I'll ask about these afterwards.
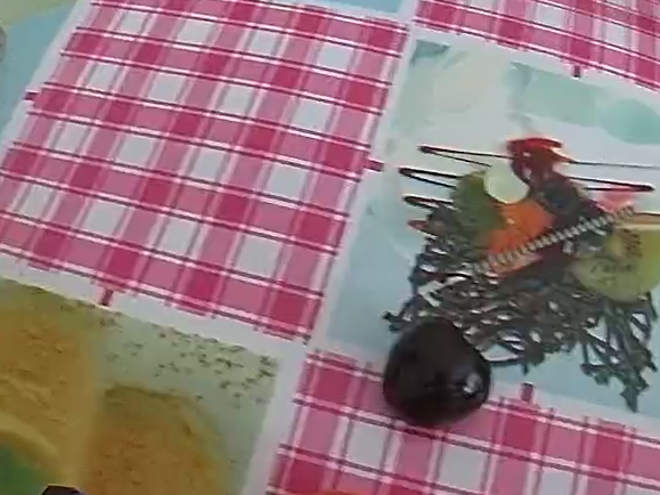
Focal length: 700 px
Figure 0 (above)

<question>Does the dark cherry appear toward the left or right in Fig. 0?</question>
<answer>right</answer>
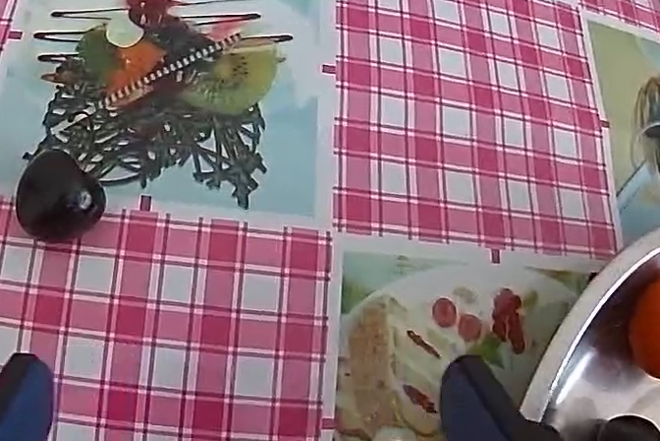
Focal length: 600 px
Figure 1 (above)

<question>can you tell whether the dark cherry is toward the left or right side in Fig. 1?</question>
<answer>left</answer>
